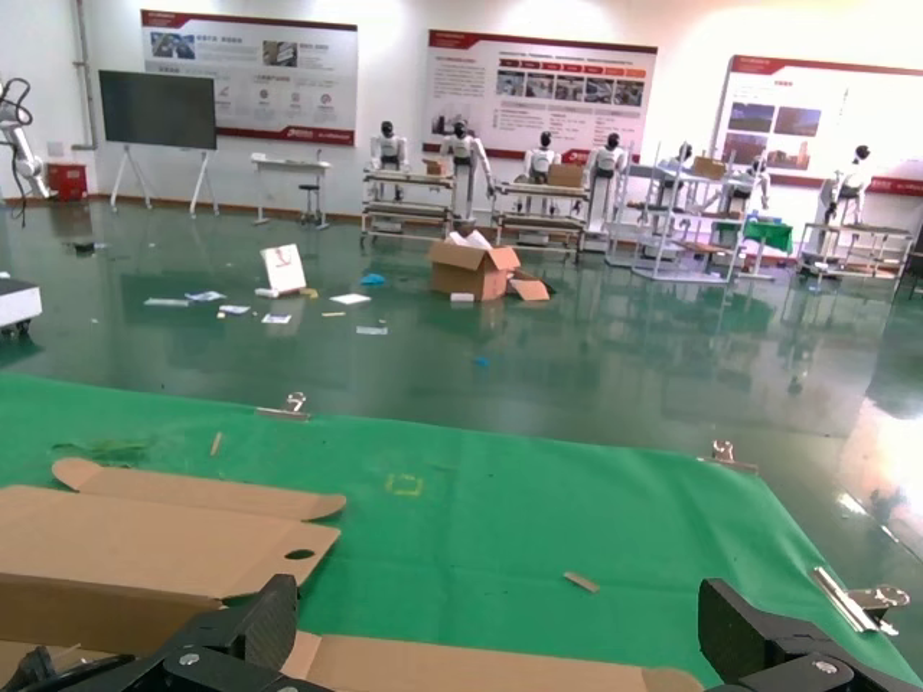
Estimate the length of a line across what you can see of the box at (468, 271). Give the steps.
Real size ≈ 56.9 cm
Opposite edges: (433, 269), (507, 274)
Size in pixels = √((507 - 433)² + (274 - 269)²) = 74 px
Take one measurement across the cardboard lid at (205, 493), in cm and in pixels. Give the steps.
Real size ≈ 30.0 cm
Opposite edges: (53, 472), (336, 511)
Size in pixels = √((336 - 53)² + (511 - 472)²) = 286 px
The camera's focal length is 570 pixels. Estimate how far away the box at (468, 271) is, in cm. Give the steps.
Distance = focal length · real size / size in pixels = 570 · 56.9 / 74 = 438.3 cm
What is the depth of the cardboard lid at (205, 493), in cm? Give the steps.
Distance = focal length · real size / size in pixels = 570 · 30.0 / 286 = 59.8 cm
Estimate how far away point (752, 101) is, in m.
5.17
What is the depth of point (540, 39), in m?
5.34
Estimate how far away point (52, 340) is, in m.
2.95
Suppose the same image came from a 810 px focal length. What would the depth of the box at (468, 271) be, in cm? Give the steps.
Distance = focal length · real size / size in pixels = 810 · 56.9 / 74 = 622.8 cm
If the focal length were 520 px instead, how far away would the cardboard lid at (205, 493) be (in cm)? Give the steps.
Distance = focal length · real size / size in pixels = 520 · 30.0 / 286 = 54.5 cm
